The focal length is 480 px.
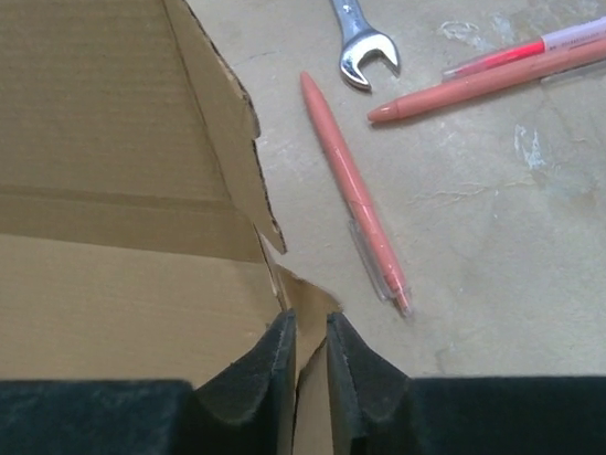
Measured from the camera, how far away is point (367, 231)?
0.801 feet

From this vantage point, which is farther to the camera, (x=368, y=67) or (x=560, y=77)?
(x=368, y=67)

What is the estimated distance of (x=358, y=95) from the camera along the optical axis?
0.270 metres

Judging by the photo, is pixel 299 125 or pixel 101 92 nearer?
pixel 101 92

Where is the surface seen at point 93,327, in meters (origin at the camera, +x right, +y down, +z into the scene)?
(-0.112, 0.053, 0.260)

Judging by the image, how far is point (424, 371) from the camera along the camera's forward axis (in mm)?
229

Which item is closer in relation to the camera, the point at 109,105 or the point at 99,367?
the point at 109,105

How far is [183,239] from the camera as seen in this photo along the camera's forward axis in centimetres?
22.8

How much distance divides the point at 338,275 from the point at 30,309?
6.72 inches

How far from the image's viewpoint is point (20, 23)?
14.1cm

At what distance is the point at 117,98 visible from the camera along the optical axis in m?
0.156

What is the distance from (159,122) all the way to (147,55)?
26mm

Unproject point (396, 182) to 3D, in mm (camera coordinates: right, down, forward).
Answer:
(50, -24, 253)

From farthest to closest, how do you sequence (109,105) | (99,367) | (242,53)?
1. (242,53)
2. (99,367)
3. (109,105)

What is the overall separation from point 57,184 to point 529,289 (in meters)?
0.220

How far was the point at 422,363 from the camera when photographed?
0.754 feet

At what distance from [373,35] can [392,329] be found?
0.163 meters

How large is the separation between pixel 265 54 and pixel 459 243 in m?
0.162

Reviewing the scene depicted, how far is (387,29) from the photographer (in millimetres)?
275

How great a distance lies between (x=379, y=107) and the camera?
10.09 inches

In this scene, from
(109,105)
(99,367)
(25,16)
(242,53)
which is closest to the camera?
(25,16)

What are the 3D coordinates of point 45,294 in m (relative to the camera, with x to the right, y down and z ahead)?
(-0.140, 0.036, 0.264)

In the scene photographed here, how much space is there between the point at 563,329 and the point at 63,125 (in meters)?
0.227
